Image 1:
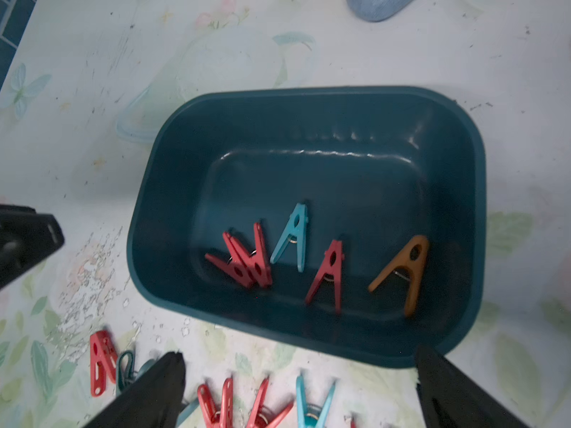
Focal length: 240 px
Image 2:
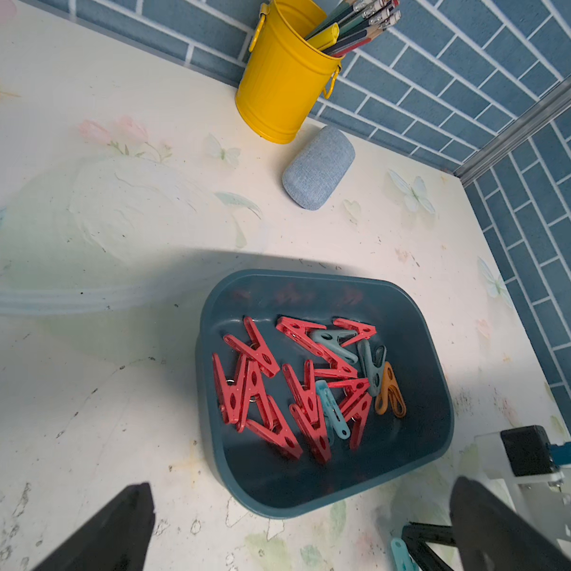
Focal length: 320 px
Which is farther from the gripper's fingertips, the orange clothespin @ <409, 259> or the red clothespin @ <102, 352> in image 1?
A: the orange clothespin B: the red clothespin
B
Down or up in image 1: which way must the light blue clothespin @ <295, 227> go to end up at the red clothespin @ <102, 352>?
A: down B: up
A
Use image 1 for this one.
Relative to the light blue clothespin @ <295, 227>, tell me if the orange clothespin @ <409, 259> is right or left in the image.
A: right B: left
A
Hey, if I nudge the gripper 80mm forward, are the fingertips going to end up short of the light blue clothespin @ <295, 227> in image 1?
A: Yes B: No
A
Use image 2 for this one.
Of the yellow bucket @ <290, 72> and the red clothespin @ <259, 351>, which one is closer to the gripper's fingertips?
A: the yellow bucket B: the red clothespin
B
